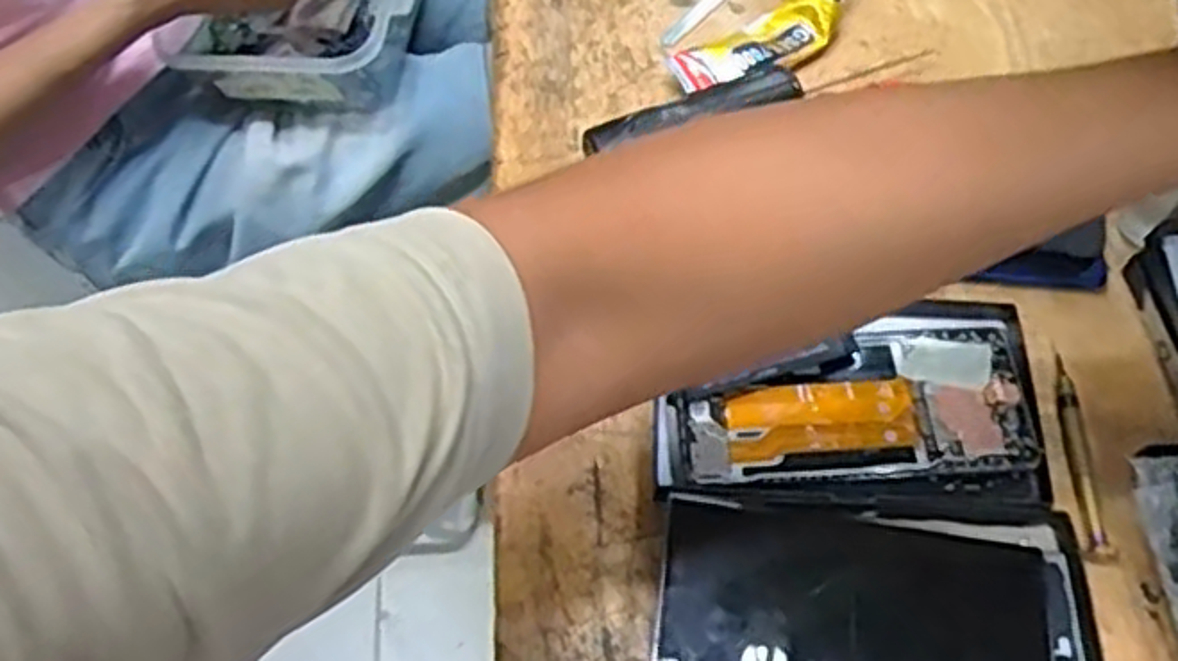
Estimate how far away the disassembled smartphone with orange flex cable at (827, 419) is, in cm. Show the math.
Edge pixels: (653, 415), (1039, 415)
Physical span ≈ 18.1 cm
Span in the image = 1039 - 653 = 386 px
Focal length ≈ 1060 px
Depth = focal length · physical span / span in the image = 1060 · 18.1 / 386 = 49.7 cm
